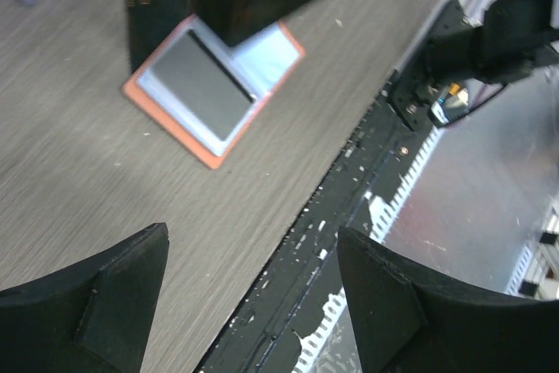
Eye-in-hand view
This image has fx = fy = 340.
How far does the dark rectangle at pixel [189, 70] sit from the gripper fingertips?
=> 7.6 inches.
